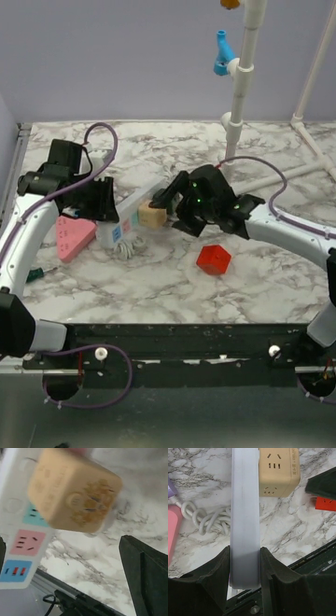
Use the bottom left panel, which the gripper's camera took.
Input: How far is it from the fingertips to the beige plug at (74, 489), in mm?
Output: 40 mm.
